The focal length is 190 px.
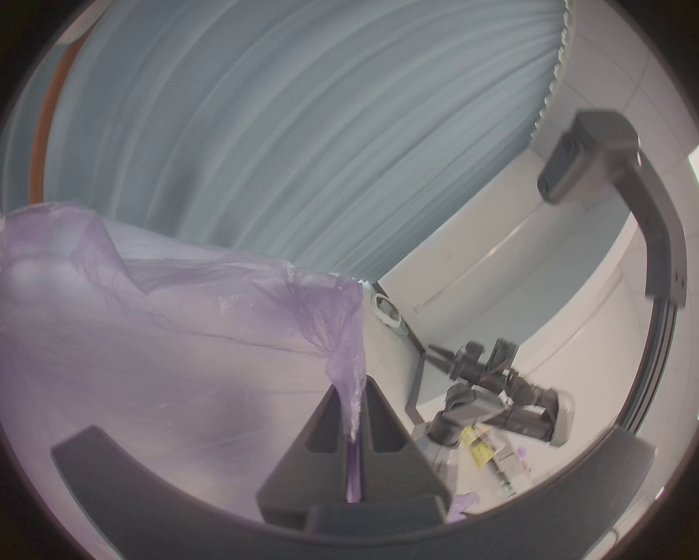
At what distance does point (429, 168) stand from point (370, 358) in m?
1.25

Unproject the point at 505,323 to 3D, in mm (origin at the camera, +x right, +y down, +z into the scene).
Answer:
(1231, 341, 1212)

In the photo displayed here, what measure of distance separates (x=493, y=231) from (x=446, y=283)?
761mm

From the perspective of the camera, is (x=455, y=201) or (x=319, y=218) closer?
(x=319, y=218)

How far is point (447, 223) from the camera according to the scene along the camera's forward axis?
191.0cm

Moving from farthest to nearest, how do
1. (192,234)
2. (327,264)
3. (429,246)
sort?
(429,246) > (327,264) > (192,234)

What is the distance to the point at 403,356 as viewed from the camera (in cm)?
163.5

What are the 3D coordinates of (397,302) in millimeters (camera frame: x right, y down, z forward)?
(559, 252, 2160)

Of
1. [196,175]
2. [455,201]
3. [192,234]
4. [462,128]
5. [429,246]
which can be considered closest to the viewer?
[196,175]

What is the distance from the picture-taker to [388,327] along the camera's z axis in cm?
180.8

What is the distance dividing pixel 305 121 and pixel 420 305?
6.520 ft

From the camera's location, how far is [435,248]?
2.00m

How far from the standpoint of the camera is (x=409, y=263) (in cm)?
212.3

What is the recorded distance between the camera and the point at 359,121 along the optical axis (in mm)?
540

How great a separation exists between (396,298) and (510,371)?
1864mm

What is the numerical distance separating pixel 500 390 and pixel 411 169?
3.308 ft

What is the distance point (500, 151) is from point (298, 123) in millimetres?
1701

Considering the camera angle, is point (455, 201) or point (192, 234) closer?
point (192, 234)

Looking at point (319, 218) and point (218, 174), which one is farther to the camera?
point (319, 218)

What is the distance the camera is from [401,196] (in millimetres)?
1057

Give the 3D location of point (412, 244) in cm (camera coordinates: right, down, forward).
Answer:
(65.4, -37.5, 190.4)

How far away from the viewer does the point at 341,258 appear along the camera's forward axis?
4.308ft

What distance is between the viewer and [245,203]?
1.877 ft
